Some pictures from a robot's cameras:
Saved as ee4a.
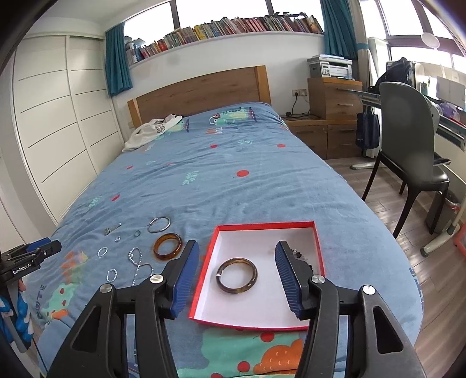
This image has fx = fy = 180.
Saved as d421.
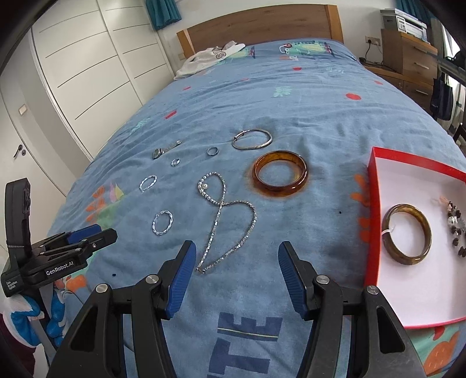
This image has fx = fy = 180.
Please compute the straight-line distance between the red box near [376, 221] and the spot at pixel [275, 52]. About 4.3 feet.
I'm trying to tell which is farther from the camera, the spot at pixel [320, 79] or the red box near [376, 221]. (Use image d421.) The spot at pixel [320, 79].
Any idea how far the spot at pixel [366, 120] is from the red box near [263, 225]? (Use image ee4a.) About 5.1 feet.
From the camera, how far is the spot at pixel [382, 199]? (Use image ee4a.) About 3.5 feet.
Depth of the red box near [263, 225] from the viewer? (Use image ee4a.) About 1.2 feet.
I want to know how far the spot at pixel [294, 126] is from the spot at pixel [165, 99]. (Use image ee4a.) About 4.5 feet.
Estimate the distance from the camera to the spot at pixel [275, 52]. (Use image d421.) About 3.0 feet.
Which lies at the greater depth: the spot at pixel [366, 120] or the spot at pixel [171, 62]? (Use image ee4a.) The spot at pixel [171, 62].
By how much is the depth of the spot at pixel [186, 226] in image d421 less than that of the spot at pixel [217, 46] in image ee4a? 3.7 feet.
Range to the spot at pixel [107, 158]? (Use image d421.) About 1.6 feet.
